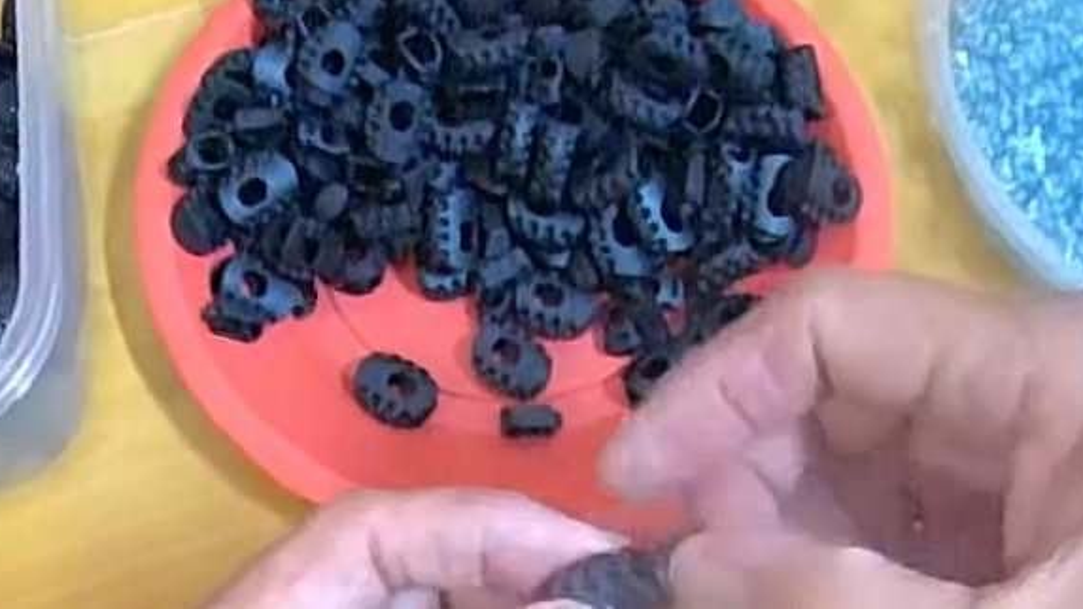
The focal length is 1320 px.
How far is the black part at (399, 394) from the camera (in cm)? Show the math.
Opposite edges: (350, 390), (438, 390)
Actual span ≈ 2.3 cm
Span in the image = 438 - 350 = 88 px
Depth = focal length * actual span / span in the image = 1320 * 2.3 / 88 = 34.5 cm
